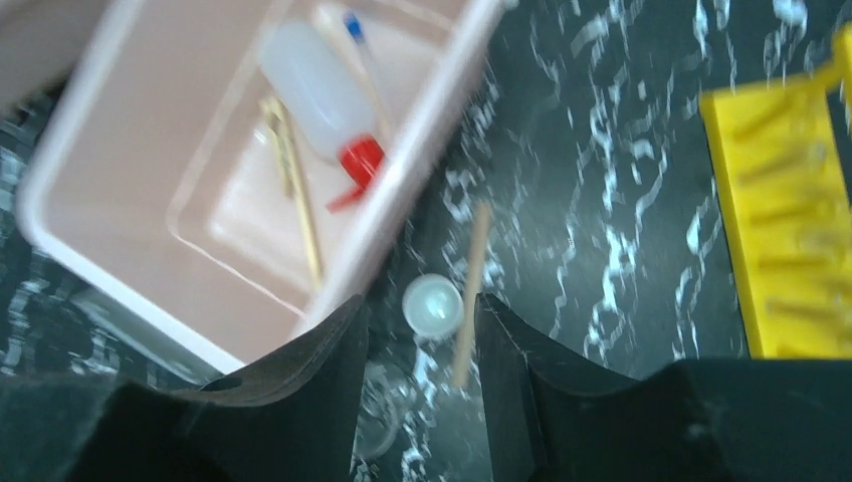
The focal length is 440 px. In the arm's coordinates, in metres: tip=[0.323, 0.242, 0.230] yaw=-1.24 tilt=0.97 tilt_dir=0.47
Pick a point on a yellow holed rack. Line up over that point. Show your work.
Yellow holed rack: at (768, 121)
Going straight down, the gripper lands at: (467, 288)
Error right in the picture ≈ 0.220 m
Error up in the picture ≈ 0.118 m
Picture right, in the arm's axes = (cos(yaw), sin(yaw)) = (cos(-1.24), sin(-1.24)) = (0.325, -0.946)
Picture up, in the arm's axes = (-sin(yaw), cos(yaw)) = (0.946, 0.325)
Move = error right * picture right + error up * picture up = 0.220 * (0.325, -0.946) + 0.118 * (0.946, 0.325) = (0.183, -0.170) m
New position = tip + move = (0.323, 0.242) + (0.183, -0.170) = (0.506, 0.072) m
Distance to move = sqrt(0.183^2 + (-0.170)^2) = 0.250 m
Lined up before the move (within 0.02 m)? 0.250 >= 0.02, so no
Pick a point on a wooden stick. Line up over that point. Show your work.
Wooden stick: at (462, 356)
Going straight down, the gripper lands at: (467, 288)
Error right in the picture ≈ -0.004 m
Error up in the picture ≈ -0.055 m
Picture right, in the arm's axes = (cos(yaw), sin(yaw)) = (cos(-1.24), sin(-1.24)) = (0.325, -0.946)
Picture up, in the arm's axes = (-sin(yaw), cos(yaw)) = (0.946, 0.325)
Move = error right * picture right + error up * picture up = -0.004 * (0.325, -0.946) + (-0.055) * (0.946, 0.325) = (-0.053, -0.014) m
New position = tip + move = (0.323, 0.242) + (-0.053, -0.014) = (0.270, 0.228) m
Distance to move = sqrt((-0.053)^2 + (-0.014)^2) = 0.055 m
Lined up before the move (within 0.02 m)? 0.055 >= 0.02, so no
